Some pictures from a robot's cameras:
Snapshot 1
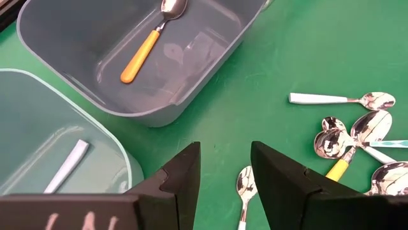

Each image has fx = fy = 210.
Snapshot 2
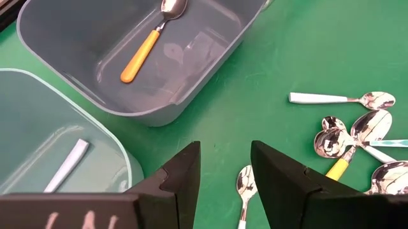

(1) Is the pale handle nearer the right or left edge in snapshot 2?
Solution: right
